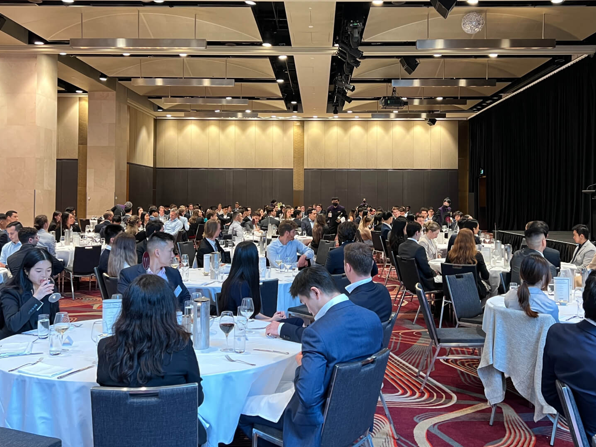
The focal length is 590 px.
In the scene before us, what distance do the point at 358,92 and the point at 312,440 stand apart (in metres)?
19.3

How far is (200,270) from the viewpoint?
6826 millimetres

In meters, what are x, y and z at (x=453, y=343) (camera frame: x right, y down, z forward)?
(1.29, 0.99, 4.83)

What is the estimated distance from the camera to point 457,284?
5.61 m

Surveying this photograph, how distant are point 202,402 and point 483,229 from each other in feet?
72.7

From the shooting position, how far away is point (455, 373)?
18.5 feet

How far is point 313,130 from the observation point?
25.4 metres

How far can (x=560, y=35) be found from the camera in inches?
513

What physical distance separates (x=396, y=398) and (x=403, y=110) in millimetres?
19102

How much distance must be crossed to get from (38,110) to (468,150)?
57.6 feet

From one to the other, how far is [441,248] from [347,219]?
522 cm

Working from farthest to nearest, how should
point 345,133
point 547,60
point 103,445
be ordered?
point 345,133
point 547,60
point 103,445

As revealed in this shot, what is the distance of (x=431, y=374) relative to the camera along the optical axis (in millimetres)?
5580

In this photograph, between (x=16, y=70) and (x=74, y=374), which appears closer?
(x=74, y=374)

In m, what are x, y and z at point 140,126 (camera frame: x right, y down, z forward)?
(-6.08, -3.76, 22.69)

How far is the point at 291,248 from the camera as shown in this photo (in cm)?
753

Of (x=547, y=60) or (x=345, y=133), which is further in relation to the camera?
(x=345, y=133)

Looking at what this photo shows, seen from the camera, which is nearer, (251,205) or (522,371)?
(522,371)

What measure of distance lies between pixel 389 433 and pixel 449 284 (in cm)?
182

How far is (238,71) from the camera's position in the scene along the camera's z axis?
17300mm

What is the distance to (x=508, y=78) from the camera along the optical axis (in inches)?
691

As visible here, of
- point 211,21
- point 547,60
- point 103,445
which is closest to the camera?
point 103,445

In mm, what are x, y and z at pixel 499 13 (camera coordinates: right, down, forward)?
(4170, -4341, 12061)
